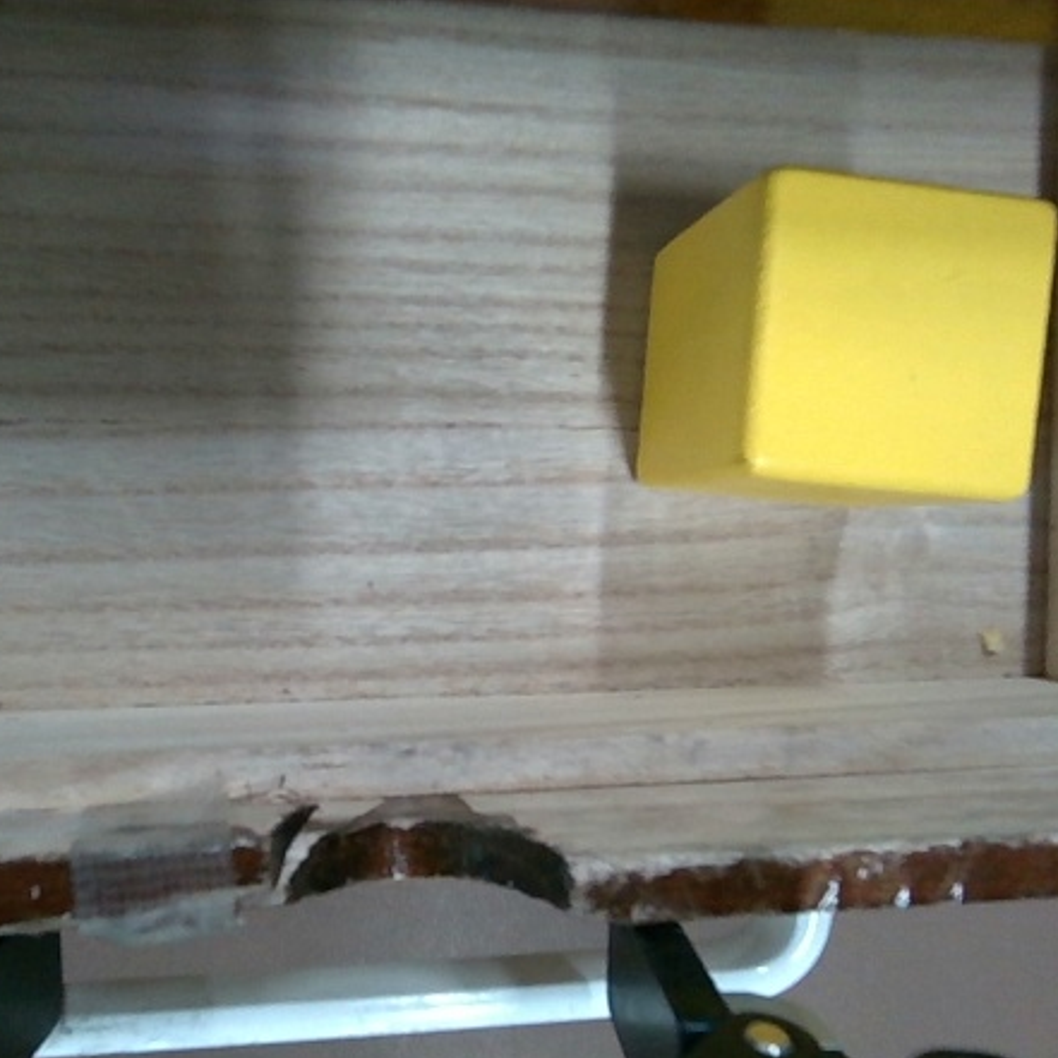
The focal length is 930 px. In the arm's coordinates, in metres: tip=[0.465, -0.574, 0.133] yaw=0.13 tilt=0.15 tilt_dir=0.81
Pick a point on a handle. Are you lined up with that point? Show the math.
Handle: pixel (339, 1006)
Where the gripper would land: (328, 883)
Offset right in the image ≈ 0.001 m
Offset up in the image ≈ -0.017 m
Image right, in the arm's axes = (cos(yaw), sin(yaw)) = (cos(0.13), sin(0.13)) = (0.992, 0.130)
Image up, in the arm's axes = (-sin(yaw), cos(yaw)) = (-0.130, 0.992)
Move = offset right · image right + offset up · image up = 0.001 · (0.992, 0.130) + (-0.017) · (-0.130, 0.992) = (0.003, -0.017) m
New position = tip + move = (0.465, -0.574) + (0.003, -0.017) = (0.468, -0.591) m
Distance to move = √(0.003² + (-0.017)²) = 0.017 m
Lined up (within 0.02 m)? 0.017 < 0.02, so yes
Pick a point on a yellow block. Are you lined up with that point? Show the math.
Yellow block: pixel (850, 334)
Where the gripper would land: (328, 883)
Offset right in the image ≈ 0.083 m
Offset up in the image ≈ 0.101 m
Image right, in the arm's axes = (cos(yaw), sin(yaw)) = (cos(0.13), sin(0.13)) = (0.992, 0.130)
Image up, in the arm's axes = (-sin(yaw), cos(yaw)) = (-0.130, 0.992)
Move = offset right · image right + offset up · image up = 0.083 · (0.992, 0.130) + 0.101 · (-0.130, 0.992) = (0.069, 0.111) m
New position = tip + move = (0.465, -0.574) + (0.069, 0.111) = (0.534, -0.463) m
Distance to move = √(0.069² + 0.111²) = 0.131 m
Lined up (within 0.02 m)? 0.131 ≥ 0.02, so no
